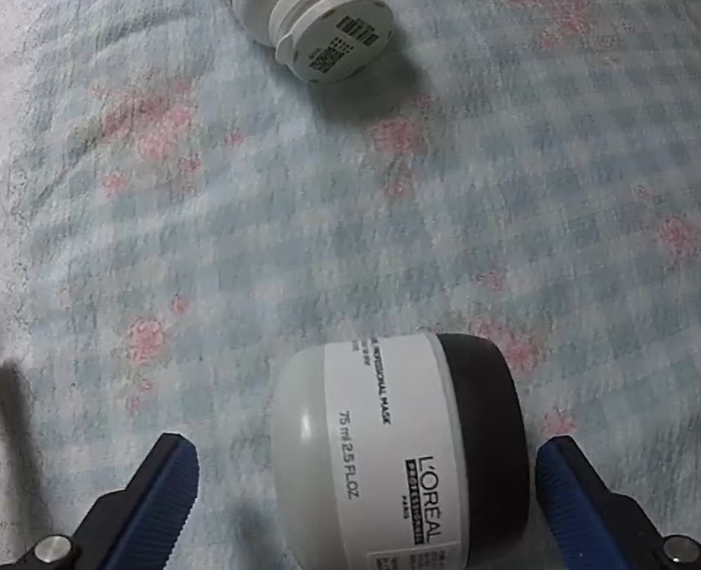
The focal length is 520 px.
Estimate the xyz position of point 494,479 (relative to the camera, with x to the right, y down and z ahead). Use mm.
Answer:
(26, 35, 85)

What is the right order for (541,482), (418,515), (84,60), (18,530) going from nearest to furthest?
(418,515) → (541,482) → (18,530) → (84,60)

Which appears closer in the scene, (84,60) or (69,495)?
(69,495)

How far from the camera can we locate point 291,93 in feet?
0.562

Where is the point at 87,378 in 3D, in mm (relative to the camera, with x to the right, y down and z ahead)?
(-84, 29, 146)

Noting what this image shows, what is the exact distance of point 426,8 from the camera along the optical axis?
0.178 m

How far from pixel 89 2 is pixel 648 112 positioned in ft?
0.821

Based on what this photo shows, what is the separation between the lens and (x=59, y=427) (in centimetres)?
14.1

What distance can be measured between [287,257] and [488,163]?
7.0 centimetres

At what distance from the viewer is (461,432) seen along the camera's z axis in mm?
87

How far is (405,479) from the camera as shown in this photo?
8.5 centimetres

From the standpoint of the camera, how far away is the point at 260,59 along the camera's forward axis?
178mm

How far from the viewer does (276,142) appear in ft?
0.542

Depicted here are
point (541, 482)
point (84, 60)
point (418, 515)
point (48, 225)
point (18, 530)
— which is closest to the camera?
point (418, 515)

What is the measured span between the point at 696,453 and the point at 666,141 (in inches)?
4.39

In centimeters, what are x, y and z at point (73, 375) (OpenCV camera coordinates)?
(-9.0, 2.8, 14.7)

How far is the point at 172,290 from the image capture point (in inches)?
6.02

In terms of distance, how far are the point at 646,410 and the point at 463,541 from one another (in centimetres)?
8.0

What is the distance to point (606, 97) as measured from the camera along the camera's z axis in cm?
16.5

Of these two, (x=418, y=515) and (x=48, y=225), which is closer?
(x=418, y=515)

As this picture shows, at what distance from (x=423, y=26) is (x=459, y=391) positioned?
0.473 ft

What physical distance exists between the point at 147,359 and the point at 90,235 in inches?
2.01
